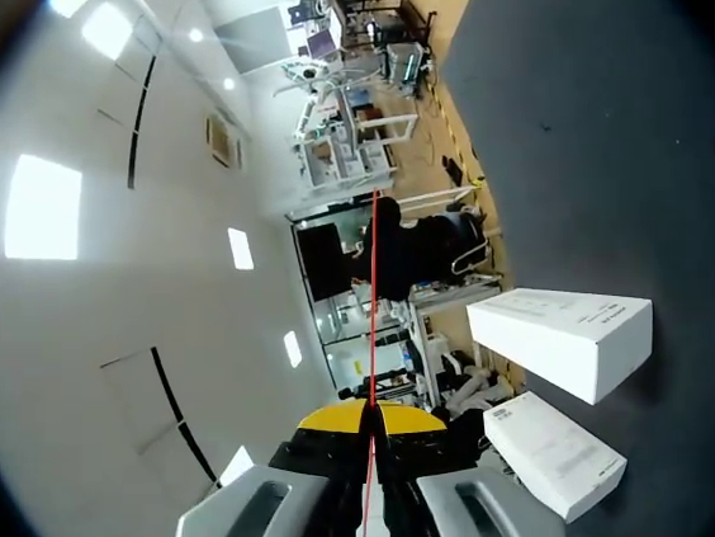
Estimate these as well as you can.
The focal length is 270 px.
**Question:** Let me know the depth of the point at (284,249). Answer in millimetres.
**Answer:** ~5892 millimetres

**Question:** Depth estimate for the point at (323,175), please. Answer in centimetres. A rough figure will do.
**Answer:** ~448 centimetres

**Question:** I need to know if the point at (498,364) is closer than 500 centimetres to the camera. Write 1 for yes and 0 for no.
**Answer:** 1

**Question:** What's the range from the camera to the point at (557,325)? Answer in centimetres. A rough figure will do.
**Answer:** ~20 centimetres

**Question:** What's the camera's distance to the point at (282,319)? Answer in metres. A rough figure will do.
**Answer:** ~4.69 metres

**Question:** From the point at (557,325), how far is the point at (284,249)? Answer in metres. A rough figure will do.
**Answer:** ~6.00 metres

